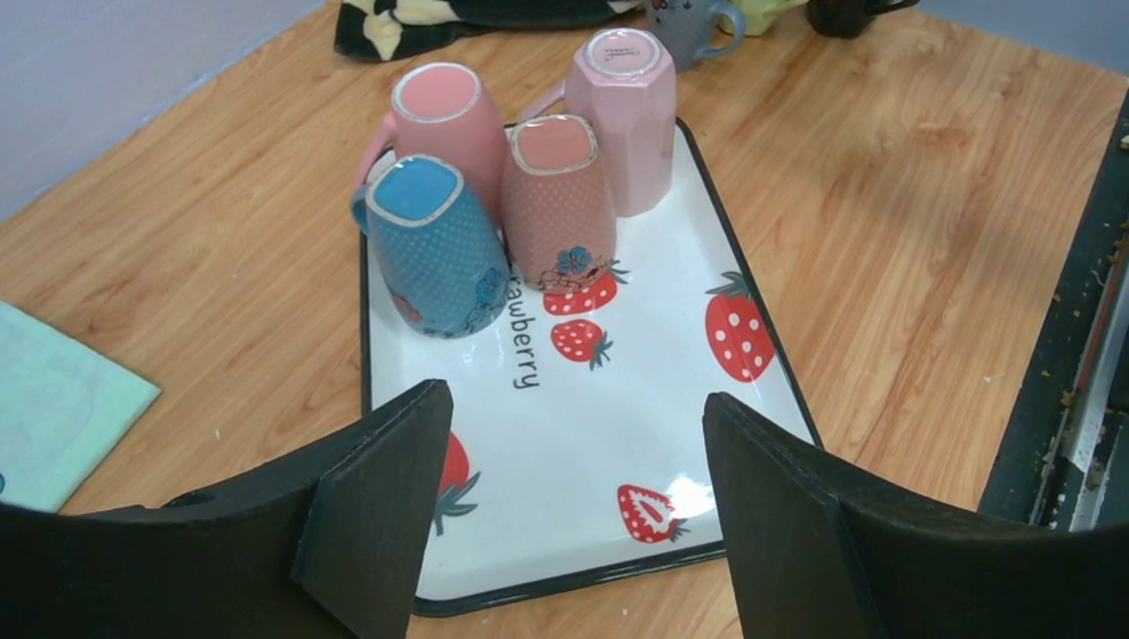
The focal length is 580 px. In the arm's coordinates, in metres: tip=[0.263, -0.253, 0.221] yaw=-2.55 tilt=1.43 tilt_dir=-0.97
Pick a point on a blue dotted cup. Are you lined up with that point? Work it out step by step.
Blue dotted cup: pixel (421, 216)
Where the gripper would land if lowered vertically: (596, 548)
Error right in the image ≈ -0.092 m
Error up in the image ≈ 0.151 m
Image right, in the arm's axes = (cos(yaw), sin(yaw)) = (cos(-2.55), sin(-2.55)) = (-0.830, -0.558)
Image up, in the arm's axes = (-sin(yaw), cos(yaw)) = (0.558, -0.830)
Move = error right * image right + error up * image up = -0.092 * (-0.830, -0.558) + 0.151 * (0.558, -0.830) = (0.161, -0.074) m
Goal = tip + move = (0.263, -0.253) + (0.161, -0.074) = (0.424, -0.327) m
Distance to move = sqrt(0.161^2 + (-0.074)^2) = 0.177 m
Lined up (within 0.02 m)? 0.177 >= 0.02, so no
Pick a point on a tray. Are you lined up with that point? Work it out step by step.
Tray: pixel (574, 506)
Where the gripper would land if lowered vertically: (596, 548)
Error right in the image ≈ -0.013 m
Error up in the image ≈ 0.023 m
Image right, in the arm's axes = (cos(yaw), sin(yaw)) = (cos(-2.55), sin(-2.55)) = (-0.830, -0.558)
Image up, in the arm's axes = (-sin(yaw), cos(yaw)) = (0.558, -0.830)
Move = error right * image right + error up * image up = -0.013 * (-0.830, -0.558) + 0.023 * (0.558, -0.830) = (0.024, -0.012) m
Goal = tip + move = (0.263, -0.253) + (0.024, -0.012) = (0.287, -0.265) m
Distance to move = sqrt(0.024^2 + (-0.012)^2) = 0.027 m
Lined up (within 0.02 m)? 0.027 >= 0.02, so no
